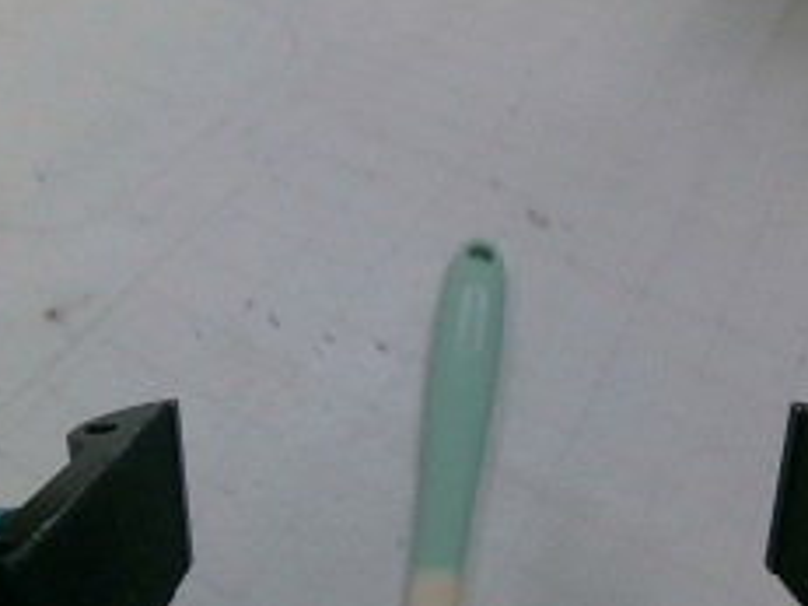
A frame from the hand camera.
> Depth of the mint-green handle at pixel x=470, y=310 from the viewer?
21.8 centimetres
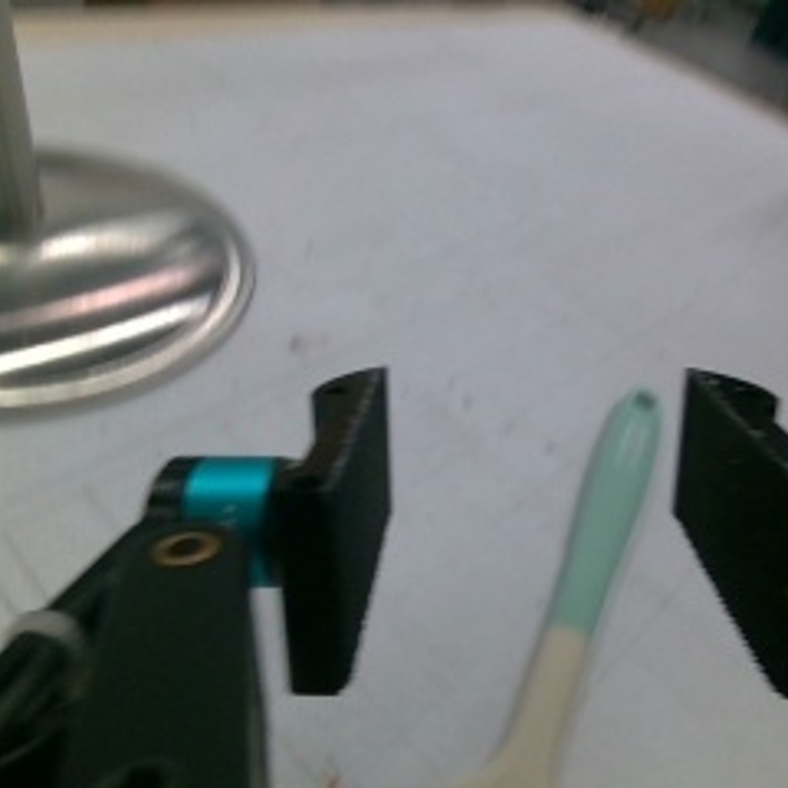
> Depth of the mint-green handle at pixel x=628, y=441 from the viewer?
24.3 centimetres
